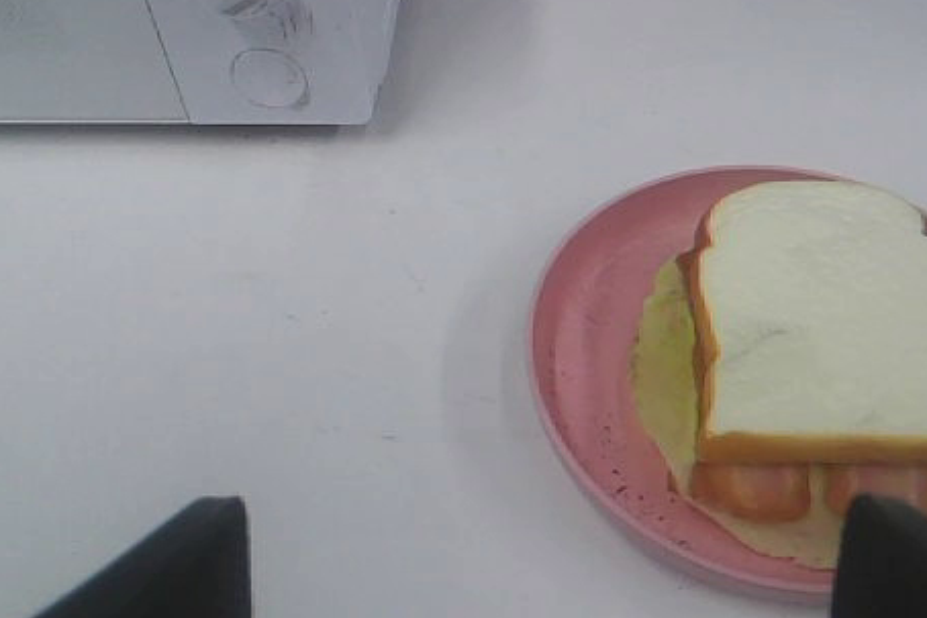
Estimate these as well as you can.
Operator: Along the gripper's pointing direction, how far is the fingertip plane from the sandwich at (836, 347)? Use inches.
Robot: Close to 9.7 inches.
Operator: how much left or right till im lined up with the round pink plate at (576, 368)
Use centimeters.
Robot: Probably 2.0 centimeters right.
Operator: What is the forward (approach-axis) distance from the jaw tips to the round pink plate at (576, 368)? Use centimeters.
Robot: 29.2 centimeters.
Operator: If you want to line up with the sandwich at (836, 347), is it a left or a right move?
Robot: right
